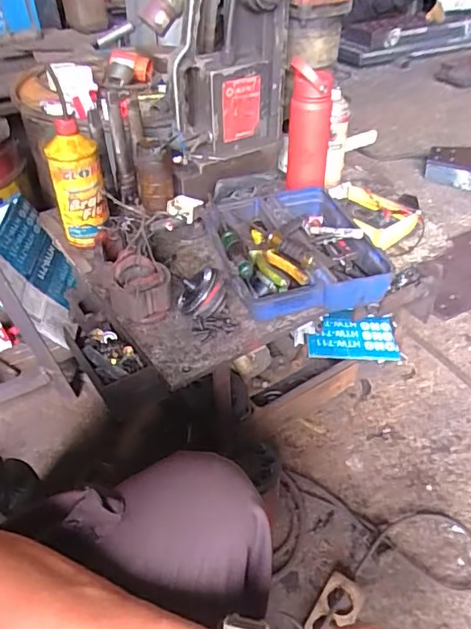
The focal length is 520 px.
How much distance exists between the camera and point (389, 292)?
878 millimetres

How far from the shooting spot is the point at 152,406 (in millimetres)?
1017

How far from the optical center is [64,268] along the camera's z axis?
125.6cm

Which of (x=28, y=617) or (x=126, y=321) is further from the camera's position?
(x=126, y=321)

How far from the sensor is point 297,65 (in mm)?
931

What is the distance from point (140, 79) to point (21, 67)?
533 mm

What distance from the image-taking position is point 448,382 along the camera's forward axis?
1103 millimetres

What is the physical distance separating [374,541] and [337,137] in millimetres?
739

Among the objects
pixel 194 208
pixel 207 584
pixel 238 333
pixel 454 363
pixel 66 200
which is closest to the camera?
pixel 207 584

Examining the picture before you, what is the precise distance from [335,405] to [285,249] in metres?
0.40

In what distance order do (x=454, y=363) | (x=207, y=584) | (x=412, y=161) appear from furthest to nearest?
(x=412, y=161) > (x=454, y=363) > (x=207, y=584)

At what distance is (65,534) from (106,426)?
64.5 cm

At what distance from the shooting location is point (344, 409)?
1052 mm

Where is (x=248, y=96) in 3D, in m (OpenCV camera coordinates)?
(0.024, -0.422, 1.005)

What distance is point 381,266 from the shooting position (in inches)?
32.82

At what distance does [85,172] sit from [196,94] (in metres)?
0.27

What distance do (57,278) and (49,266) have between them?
4.6cm

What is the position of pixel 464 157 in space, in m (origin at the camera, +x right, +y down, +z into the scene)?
(0.795, -0.544, 1.811)

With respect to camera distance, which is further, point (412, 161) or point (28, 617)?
point (412, 161)

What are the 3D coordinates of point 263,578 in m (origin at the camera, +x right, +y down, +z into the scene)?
(0.022, 0.209, 0.414)

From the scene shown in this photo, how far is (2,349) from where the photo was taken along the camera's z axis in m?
1.20

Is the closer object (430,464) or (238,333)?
(238,333)

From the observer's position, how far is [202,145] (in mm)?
1014
